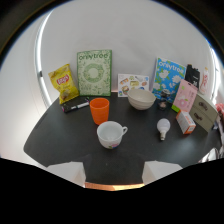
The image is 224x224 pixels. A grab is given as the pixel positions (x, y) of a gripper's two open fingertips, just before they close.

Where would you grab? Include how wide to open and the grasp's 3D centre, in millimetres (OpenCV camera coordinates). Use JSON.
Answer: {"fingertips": [[157, 130], [170, 128]], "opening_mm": 71, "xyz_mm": [209, 69, 300]}

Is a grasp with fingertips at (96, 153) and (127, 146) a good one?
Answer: No

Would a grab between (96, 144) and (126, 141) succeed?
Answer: Yes

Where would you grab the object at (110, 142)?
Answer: [[95, 136], [124, 136]]

